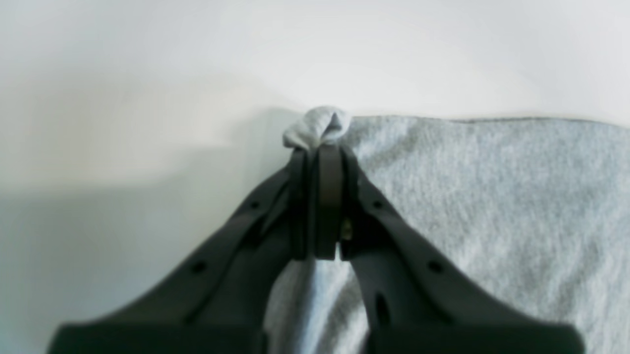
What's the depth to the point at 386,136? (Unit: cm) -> 13.3 centimeters
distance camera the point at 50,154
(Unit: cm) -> 11.0 centimeters
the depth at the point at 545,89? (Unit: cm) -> 15.5 centimeters
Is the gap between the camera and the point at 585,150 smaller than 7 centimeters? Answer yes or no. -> no
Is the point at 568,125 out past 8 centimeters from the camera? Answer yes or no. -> yes
